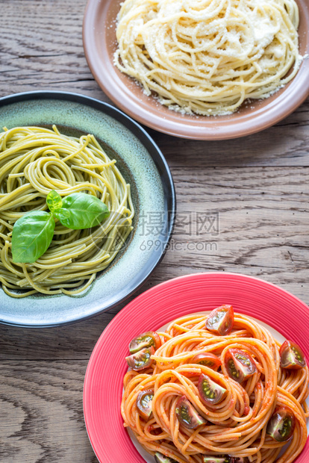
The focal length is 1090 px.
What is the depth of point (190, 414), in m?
1.088
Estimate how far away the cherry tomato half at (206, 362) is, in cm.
110.3
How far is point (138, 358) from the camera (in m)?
1.122
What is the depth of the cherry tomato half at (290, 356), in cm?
111.2
